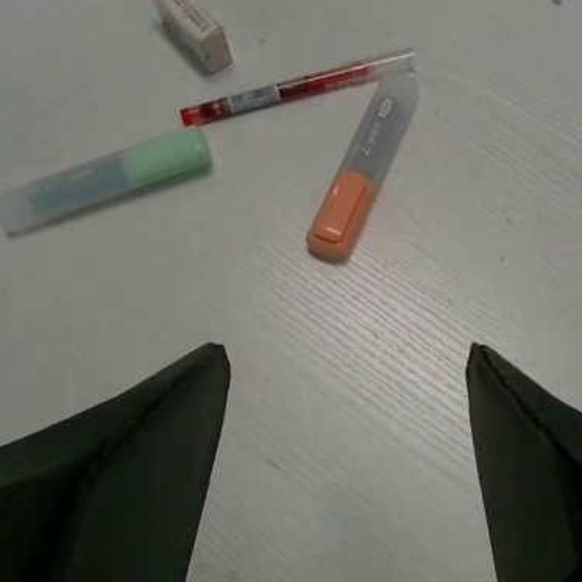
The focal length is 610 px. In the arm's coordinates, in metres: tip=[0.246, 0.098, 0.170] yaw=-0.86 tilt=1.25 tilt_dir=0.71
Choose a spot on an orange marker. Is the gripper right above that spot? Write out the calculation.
Orange marker: pixel (333, 236)
Going straight down, the gripper lands at: (359, 441)
Error right in the picture ≈ -0.015 m
Error up in the picture ≈ 0.101 m
Picture right, in the arm's axes = (cos(yaw), sin(yaw)) = (cos(-0.86), sin(-0.86)) = (0.652, -0.758)
Picture up, in the arm's axes = (-sin(yaw), cos(yaw)) = (0.758, 0.652)
Move = error right · picture right + error up · picture up = -0.015 · (0.652, -0.758) + 0.101 · (0.758, 0.652) = (0.067, 0.077) m
Goal = tip + move = (0.246, 0.098) + (0.067, 0.077) = (0.313, 0.175) m
Length of the move = √(0.067² + 0.077²) = 0.102 m
Lined up (within 0.02 m)? 0.102 ≥ 0.02, so no
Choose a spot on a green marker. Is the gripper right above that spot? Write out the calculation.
Green marker: pixel (177, 153)
Going straight down, the gripper lands at: (359, 441)
Error right in the picture ≈ -0.101 m
Error up in the picture ≈ 0.149 m
Picture right, in the arm's axes = (cos(yaw), sin(yaw)) = (cos(-0.86), sin(-0.86)) = (0.652, -0.758)
Picture up, in the arm's axes = (-sin(yaw), cos(yaw)) = (0.758, 0.652)
Move = error right · picture right + error up · picture up = -0.101 · (0.652, -0.758) + 0.149 · (0.758, 0.652) = (0.047, 0.174) m
Goal = tip + move = (0.246, 0.098) + (0.047, 0.174) = (0.293, 0.272) m
Length of the move = √(0.047² + 0.174²) = 0.180 m
Lined up (within 0.02 m)? 0.180 ≥ 0.02, so no
